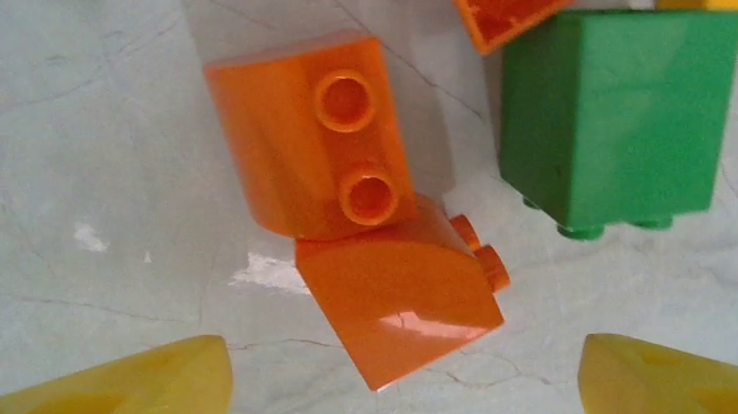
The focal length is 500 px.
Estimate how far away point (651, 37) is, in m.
0.083
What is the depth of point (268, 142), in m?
0.083
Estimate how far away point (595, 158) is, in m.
0.088
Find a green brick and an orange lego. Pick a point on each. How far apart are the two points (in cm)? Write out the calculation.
Green brick: pixel (616, 97), depth ≈ 8.5 cm
Orange lego: pixel (307, 112), depth ≈ 7.8 cm
Gap across the image ≈ 5.1 cm
Depth gap = 8.5 - 7.8 = 0.7 cm
Straight-line distance = √(gap across the image² + depth gap²) = √(5.1² + 0.7²) = 5.1 cm
